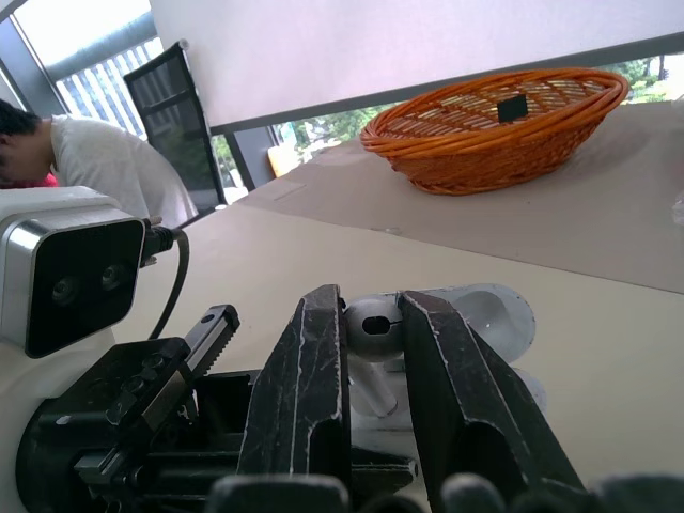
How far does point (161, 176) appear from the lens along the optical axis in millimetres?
1053

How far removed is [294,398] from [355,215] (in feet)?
1.307

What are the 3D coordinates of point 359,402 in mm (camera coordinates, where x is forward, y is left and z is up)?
(101, -4, -34)

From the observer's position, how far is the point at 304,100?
0.998m

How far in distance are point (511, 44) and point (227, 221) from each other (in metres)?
0.556

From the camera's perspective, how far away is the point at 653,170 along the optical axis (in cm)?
34.7

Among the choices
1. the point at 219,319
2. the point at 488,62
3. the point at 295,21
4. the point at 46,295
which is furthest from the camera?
the point at 295,21

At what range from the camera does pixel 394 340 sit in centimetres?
9.4

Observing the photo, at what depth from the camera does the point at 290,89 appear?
1.010 m

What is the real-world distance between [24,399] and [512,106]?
0.535m

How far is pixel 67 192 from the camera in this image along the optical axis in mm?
130

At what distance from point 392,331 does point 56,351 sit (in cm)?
9.8

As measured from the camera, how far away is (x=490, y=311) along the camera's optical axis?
0.100 metres

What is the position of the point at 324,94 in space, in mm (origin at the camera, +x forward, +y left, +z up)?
(957, 47, 379)

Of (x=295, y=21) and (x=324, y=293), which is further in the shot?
(x=295, y=21)

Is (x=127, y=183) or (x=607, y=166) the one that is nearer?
(x=607, y=166)

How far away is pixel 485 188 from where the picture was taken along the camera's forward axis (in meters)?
0.399

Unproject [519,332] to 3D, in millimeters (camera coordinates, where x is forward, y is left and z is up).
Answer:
(100, -42, -18)

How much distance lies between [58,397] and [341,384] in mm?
111

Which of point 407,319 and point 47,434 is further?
point 47,434

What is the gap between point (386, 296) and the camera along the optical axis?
0.320ft

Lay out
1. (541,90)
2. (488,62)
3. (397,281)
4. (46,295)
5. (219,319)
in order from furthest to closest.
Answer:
(488,62)
(541,90)
(397,281)
(219,319)
(46,295)
